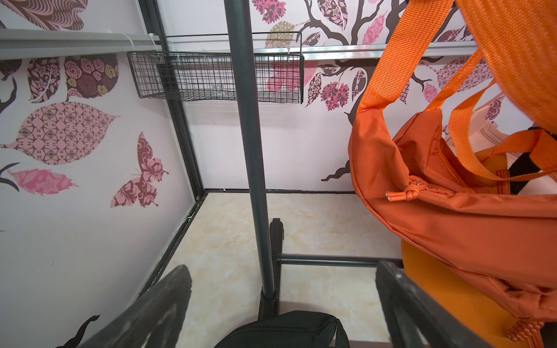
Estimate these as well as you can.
**Question:** If the photo were rotated 180 degrees, which side would the strap seen at (424,15) end up on, right or left?
**Answer:** Left.

**Question:** If the gripper needs to reach the strap seen at (424,15), does it go left or right from the camera's viewpoint?
**Answer:** Right.

